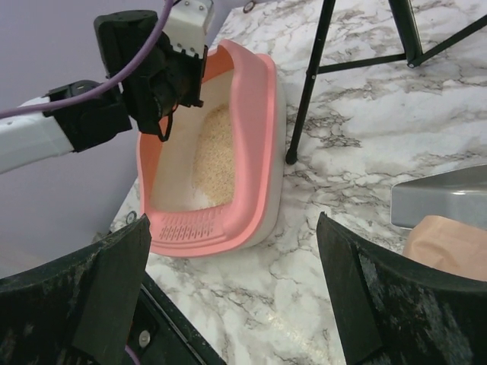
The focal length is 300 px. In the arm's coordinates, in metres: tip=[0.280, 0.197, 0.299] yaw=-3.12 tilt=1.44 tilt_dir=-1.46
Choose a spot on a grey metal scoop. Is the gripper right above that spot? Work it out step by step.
Grey metal scoop: pixel (453, 194)
Going straight down, the gripper lands at: (382, 301)
Gap right in the image: about 0.107 m
Gap up in the image: about 0.104 m
Image right, in the arm's axes = (cos(yaw), sin(yaw)) = (cos(-3.12), sin(-3.12)) = (-1.000, -0.022)
Image up, in the arm's axes = (-sin(yaw), cos(yaw)) = (0.022, -1.000)
Move = gap right * image right + gap up * image up = 0.107 * (-1.000, -0.022) + 0.104 * (0.022, -1.000) = (-0.105, -0.106) m
Target = tip + move = (0.280, 0.197) + (-0.105, -0.106) = (0.175, 0.091) m
Distance to move = sqrt((-0.105)^2 + (-0.106)^2) = 0.149 m
Lined up (within 0.02 m)? 0.149 >= 0.02, so no
